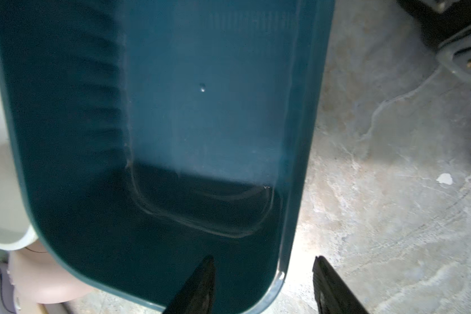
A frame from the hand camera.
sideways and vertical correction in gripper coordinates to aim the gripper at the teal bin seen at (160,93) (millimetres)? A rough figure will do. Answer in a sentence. Aligning the claw with the teal bin seen at (160,93) in the gripper frame takes 83 mm to the left and 64 mm up.
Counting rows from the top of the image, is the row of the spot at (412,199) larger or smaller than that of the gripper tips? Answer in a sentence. The row number is smaller for the spot at (412,199).
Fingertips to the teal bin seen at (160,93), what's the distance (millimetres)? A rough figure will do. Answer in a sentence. The distance from the fingertips to the teal bin is 144 mm.
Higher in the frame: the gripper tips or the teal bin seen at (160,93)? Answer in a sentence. In the frame, the teal bin seen at (160,93) appears higher than the gripper tips.
